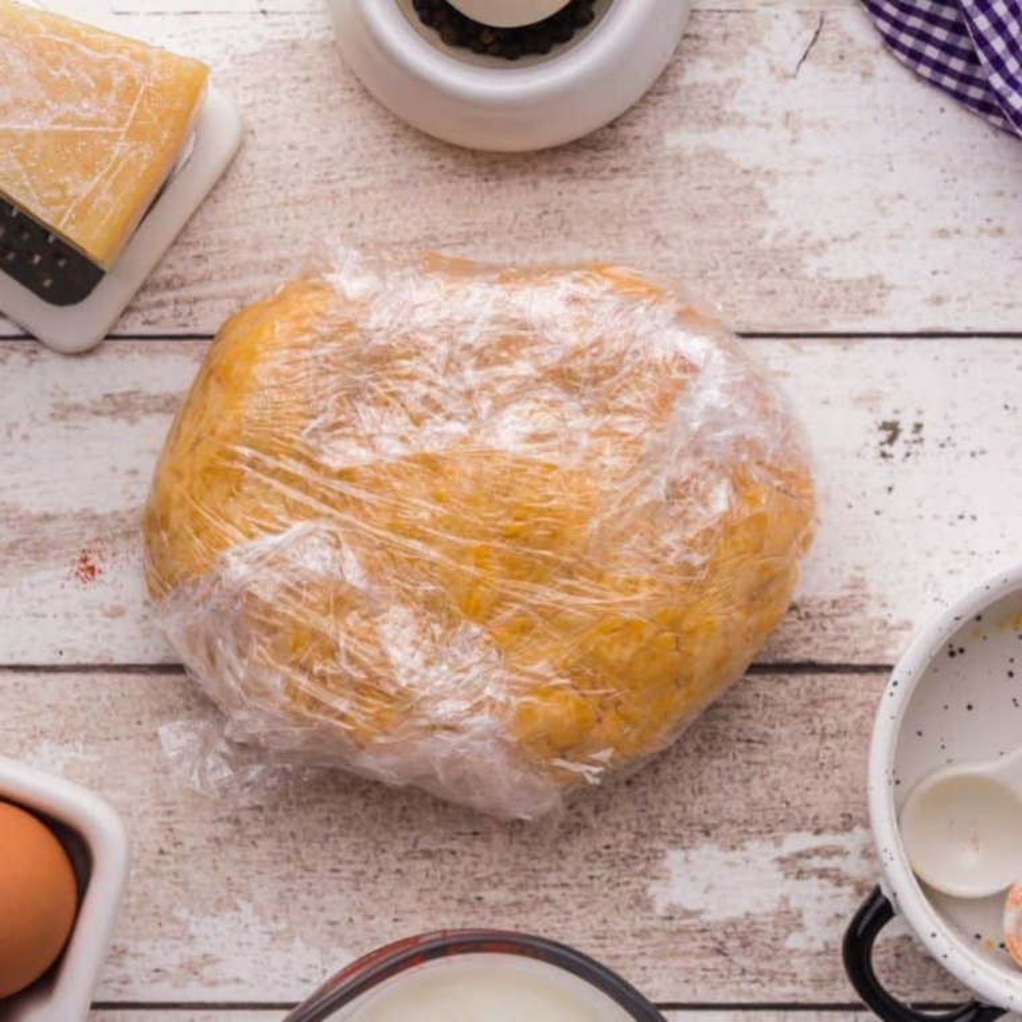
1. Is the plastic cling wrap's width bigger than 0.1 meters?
Yes
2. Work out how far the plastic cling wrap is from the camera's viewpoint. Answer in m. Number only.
0.660
